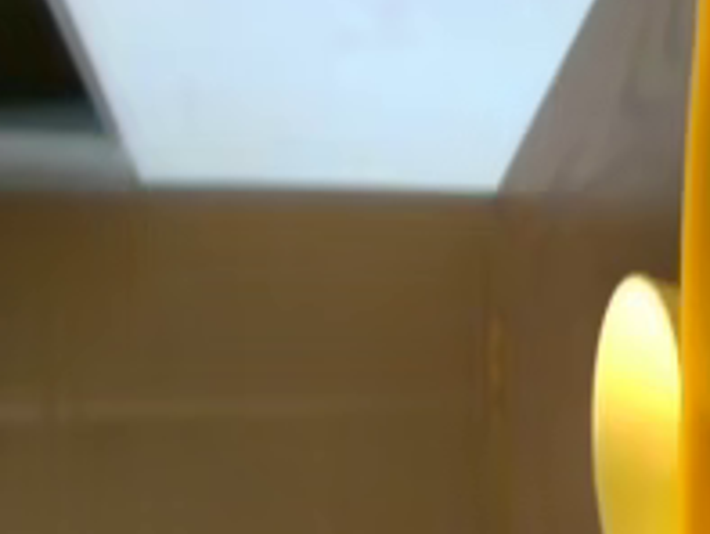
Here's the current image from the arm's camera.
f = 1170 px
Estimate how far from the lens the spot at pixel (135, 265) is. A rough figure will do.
1.2 m
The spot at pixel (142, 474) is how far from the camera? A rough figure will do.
1.2 m
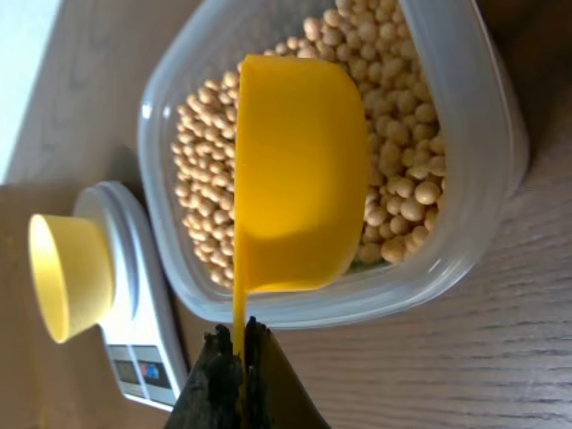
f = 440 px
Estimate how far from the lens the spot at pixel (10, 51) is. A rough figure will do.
0.6 m
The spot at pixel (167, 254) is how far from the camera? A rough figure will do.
0.2 m
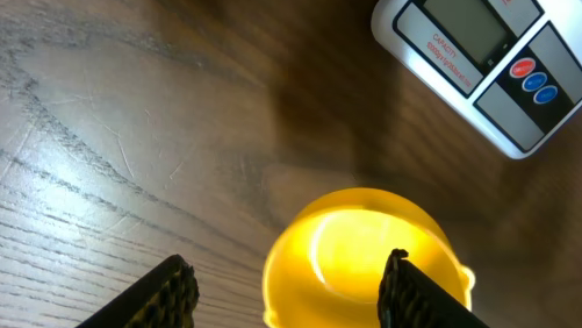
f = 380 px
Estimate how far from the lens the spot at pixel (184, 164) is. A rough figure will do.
0.2 m
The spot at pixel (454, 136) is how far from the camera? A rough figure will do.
0.2 m
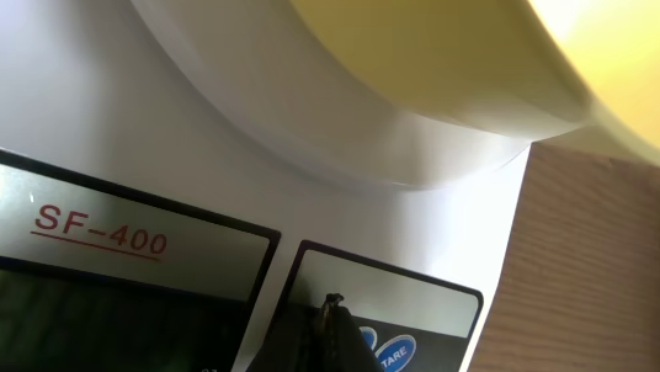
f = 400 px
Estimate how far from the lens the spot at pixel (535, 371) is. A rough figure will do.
0.2 m
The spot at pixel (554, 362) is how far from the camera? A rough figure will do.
0.2 m
